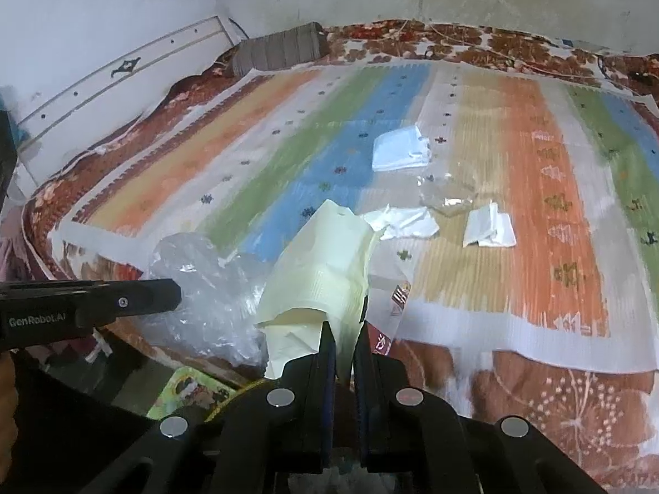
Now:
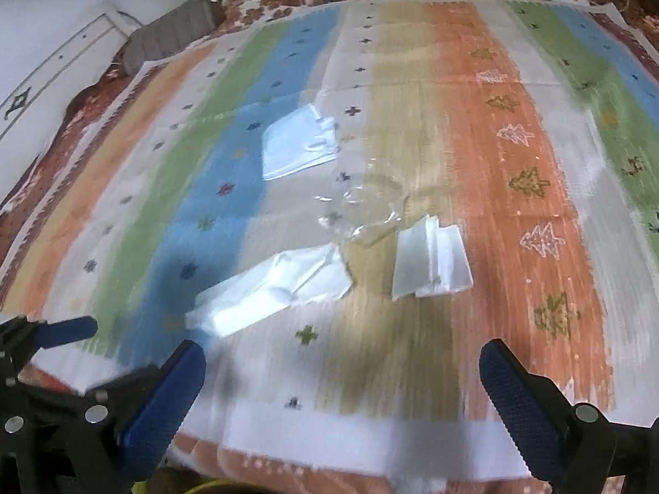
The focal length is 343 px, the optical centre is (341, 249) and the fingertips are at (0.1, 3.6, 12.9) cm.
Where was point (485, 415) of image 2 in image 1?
[521, 315]
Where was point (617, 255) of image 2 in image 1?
[614, 252]
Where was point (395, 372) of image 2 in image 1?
[463, 283]
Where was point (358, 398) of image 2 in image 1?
[438, 294]
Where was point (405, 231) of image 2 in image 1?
[474, 211]
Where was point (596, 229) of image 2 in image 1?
[601, 236]
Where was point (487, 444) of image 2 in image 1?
[523, 332]
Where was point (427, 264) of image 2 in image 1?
[489, 225]
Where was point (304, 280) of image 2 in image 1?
[406, 224]
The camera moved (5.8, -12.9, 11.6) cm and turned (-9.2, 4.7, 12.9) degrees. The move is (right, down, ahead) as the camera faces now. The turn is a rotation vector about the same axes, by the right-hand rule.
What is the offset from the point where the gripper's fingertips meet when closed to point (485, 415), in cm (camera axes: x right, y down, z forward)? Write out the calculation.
Match in image 1: (521, 315)
Lens distortion: too large to triangulate
Depth ≈ 19.0 cm
Right of the camera ≈ 9.4 cm
Down from the camera ≈ 10.9 cm
Offset = (right, down, depth) - fingertips = (9.4, 10.9, 19.0) - (0.1, 3.6, 12.9) = (9.3, 7.3, 6.1) cm
If I closed now, would that point be between the fingertips? no
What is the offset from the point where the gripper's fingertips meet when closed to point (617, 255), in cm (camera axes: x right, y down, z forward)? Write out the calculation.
Match in image 1: (614, 252)
Lens distortion: too large to triangulate
Depth ≈ 22.5 cm
Right of the camera ≈ 23.9 cm
Down from the camera ≈ 0.6 cm
Offset = (right, down, depth) - fingertips = (23.9, 0.6, 22.5) - (0.1, 3.6, 12.9) = (23.8, -3.0, 9.6) cm
If I closed now, would that point be between the fingertips? no
